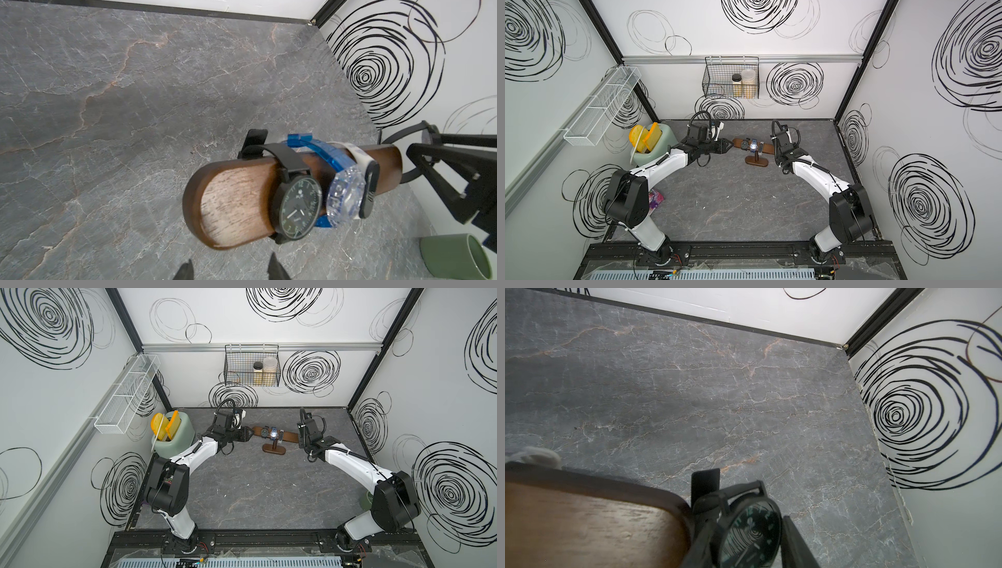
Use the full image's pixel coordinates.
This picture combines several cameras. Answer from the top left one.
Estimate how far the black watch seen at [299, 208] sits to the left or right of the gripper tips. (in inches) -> 1.8 inches to the right
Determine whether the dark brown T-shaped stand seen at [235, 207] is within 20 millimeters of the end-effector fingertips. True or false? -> false
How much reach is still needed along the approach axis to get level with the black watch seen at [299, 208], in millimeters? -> 46 millimeters
